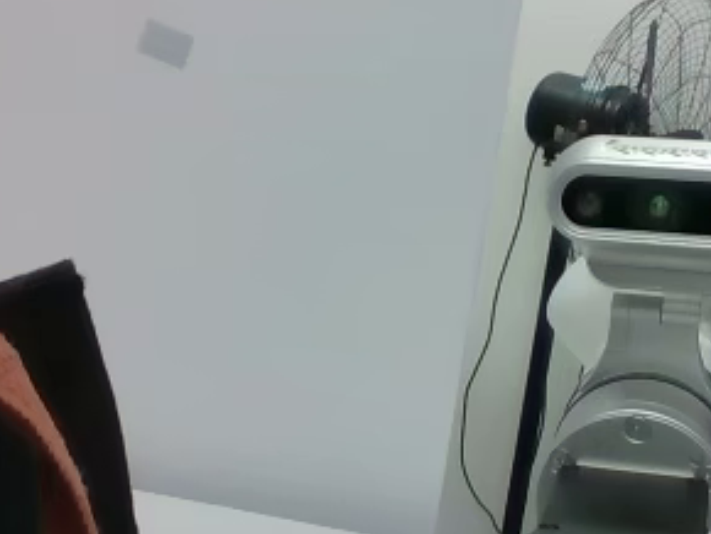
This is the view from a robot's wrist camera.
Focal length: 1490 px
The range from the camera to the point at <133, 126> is 87.6 cm.
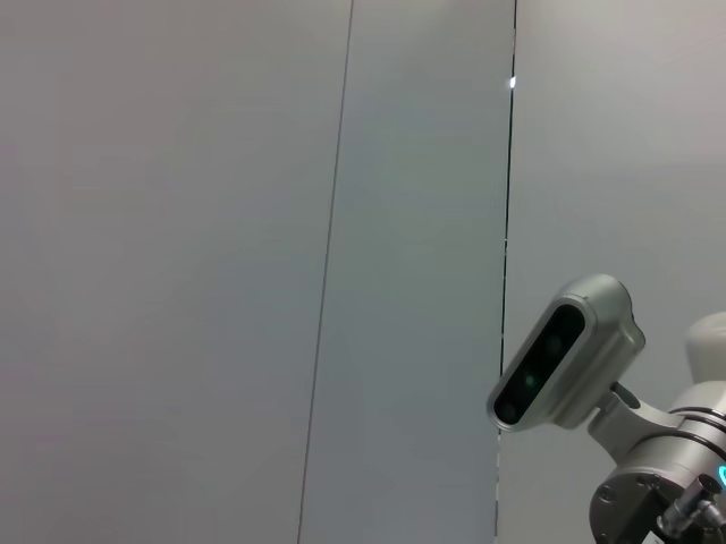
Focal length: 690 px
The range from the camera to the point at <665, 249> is 79.9 cm.
